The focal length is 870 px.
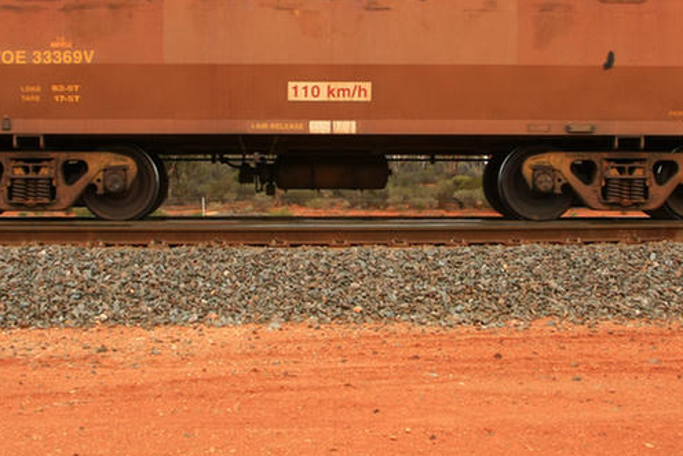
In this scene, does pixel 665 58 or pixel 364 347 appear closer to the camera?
pixel 364 347

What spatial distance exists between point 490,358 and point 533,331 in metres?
0.86

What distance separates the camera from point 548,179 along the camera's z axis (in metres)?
10.7

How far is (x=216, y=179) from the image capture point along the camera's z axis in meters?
24.1

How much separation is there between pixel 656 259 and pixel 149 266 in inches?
177

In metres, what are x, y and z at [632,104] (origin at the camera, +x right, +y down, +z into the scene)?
(3.59, -1.53, 10.53)

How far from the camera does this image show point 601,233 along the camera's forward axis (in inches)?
383

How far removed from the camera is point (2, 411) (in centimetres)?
469

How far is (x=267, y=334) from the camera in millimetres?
6311

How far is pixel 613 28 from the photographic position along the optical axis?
10449 mm

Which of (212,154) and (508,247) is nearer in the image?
(508,247)

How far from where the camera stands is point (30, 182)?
1060cm

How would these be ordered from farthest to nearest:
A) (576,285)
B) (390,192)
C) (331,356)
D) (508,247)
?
1. (390,192)
2. (508,247)
3. (576,285)
4. (331,356)

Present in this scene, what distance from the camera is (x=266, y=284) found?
7126 millimetres

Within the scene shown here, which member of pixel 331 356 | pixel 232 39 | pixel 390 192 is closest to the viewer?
pixel 331 356

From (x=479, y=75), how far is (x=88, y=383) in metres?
6.73

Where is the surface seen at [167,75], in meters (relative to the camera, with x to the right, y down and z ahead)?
(-2.11, -1.85, 10.39)

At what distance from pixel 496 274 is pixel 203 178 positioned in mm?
18052

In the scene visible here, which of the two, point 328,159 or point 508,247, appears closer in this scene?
point 508,247

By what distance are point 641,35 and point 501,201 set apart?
2688mm

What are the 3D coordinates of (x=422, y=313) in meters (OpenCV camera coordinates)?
(0.61, 0.63, 6.65)

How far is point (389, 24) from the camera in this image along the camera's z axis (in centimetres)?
1038

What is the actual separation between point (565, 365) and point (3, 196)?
297 inches
